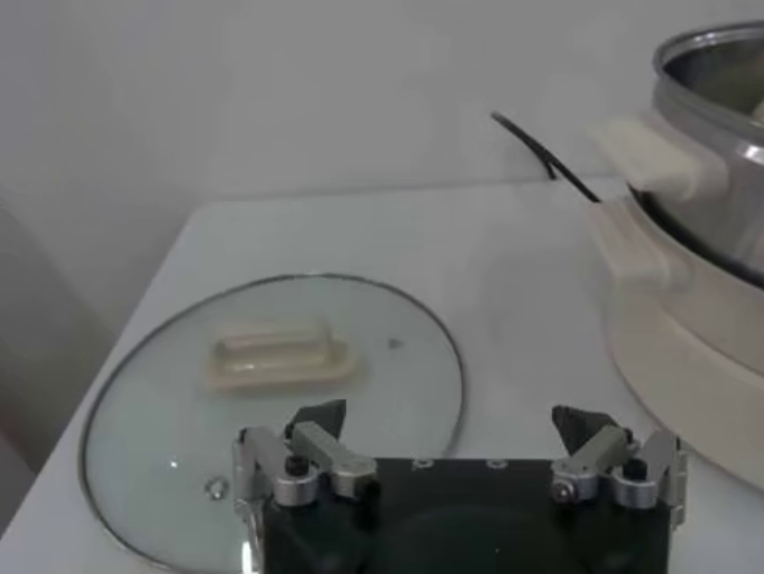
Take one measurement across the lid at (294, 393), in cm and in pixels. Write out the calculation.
Actual size ≈ 28.8 cm
Endpoints: (92, 508), (434, 315)
Size in the image = √((434 − 92)² + (508 − 315)²) = 393 px
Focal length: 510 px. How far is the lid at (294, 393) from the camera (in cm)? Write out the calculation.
Depth = focal length × actual size / size in the image = 510 × 28.8 / 393 = 37.4 cm
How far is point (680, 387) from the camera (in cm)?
34.2
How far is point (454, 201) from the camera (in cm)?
64.0
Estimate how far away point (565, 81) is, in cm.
60.0
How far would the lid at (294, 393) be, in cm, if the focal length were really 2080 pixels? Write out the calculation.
Depth = focal length × actual size / size in the image = 2080 × 28.8 / 393 = 152.4 cm
